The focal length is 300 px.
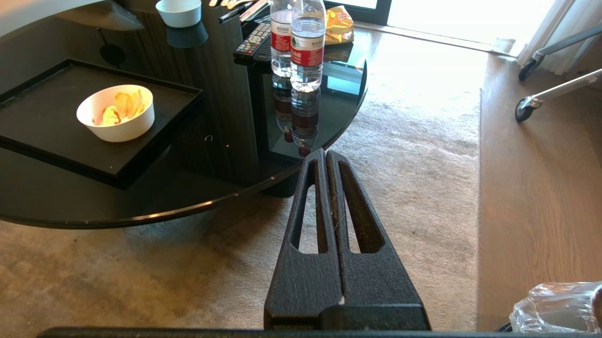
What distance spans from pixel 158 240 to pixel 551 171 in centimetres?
138.8

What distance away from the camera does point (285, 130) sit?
0.560 meters

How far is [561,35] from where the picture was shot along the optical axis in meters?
1.433

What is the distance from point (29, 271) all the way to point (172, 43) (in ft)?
2.390

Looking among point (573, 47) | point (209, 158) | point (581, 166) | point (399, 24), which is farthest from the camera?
point (399, 24)

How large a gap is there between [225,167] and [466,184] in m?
0.904

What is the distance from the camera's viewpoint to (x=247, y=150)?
519 mm

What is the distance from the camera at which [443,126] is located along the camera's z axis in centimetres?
125.8

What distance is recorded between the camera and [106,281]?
799mm

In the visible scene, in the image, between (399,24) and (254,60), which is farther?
(399,24)

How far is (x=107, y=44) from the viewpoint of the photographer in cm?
76.1

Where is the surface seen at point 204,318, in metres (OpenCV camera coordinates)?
(-0.245, 0.366, 0.745)

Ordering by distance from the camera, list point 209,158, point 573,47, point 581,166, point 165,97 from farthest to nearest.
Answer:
point 573,47, point 581,166, point 165,97, point 209,158

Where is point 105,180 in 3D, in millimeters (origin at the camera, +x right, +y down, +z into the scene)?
(-308, 14, 464)

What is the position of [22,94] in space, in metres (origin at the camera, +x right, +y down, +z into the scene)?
(-0.573, -0.156, 0.608)

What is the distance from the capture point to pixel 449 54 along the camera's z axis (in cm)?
166.5

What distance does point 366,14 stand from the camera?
6.374 ft

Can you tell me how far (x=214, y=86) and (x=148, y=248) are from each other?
52.5cm

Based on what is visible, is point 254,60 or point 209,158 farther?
point 254,60

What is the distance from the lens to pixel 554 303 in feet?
1.957

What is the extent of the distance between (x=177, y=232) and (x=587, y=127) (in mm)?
1677

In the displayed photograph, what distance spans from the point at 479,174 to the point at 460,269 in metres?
0.414
